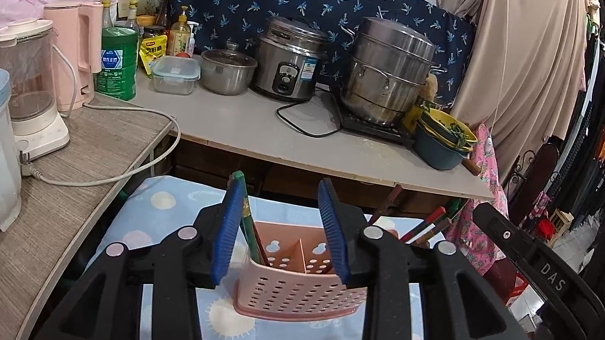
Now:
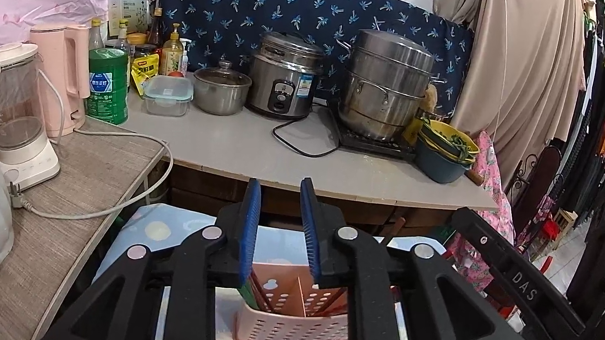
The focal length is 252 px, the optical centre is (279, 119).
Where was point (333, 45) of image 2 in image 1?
[337, 32]
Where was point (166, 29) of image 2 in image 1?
[174, 11]
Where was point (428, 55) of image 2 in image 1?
[429, 44]
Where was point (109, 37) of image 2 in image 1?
[118, 18]
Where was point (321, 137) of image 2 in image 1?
[323, 120]
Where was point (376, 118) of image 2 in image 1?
[377, 103]
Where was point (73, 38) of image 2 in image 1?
[87, 15]
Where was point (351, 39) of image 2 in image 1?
[355, 27]
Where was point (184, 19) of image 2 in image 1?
[192, 2]
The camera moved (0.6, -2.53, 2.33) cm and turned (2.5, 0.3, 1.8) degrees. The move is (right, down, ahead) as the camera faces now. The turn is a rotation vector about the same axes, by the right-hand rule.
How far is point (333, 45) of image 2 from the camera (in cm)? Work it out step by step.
Same point in image 1: (337, 32)
Lens distortion: small
Without the rotation = (337, 32) rotated by (-2.5, -0.3, -1.8) degrees = (332, 43)
Disparity in y = 43 - 45 = -2 px, too small to triangulate
Depth by eye: about 100.8 cm
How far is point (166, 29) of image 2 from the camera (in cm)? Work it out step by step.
Same point in image 1: (174, 11)
Lens distortion: too large to triangulate
Depth by eye: about 100.0 cm
